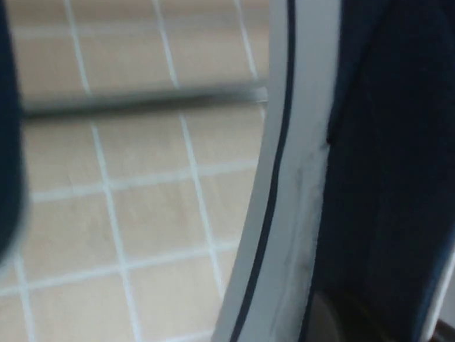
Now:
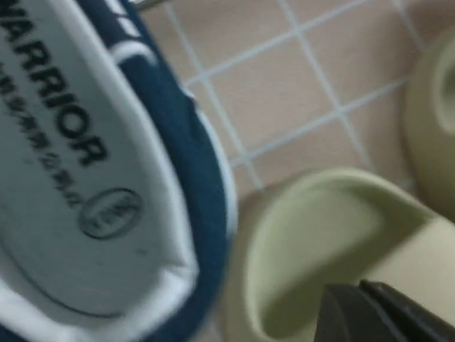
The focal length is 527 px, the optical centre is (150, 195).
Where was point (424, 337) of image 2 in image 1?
on the gripper
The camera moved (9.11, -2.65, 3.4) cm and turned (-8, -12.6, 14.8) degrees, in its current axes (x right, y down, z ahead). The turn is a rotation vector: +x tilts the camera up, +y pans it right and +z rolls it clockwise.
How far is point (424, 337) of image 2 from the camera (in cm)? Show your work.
Same point in image 1: it moves with the camera, so can't triangulate
Estimated depth ~ 9.5 cm
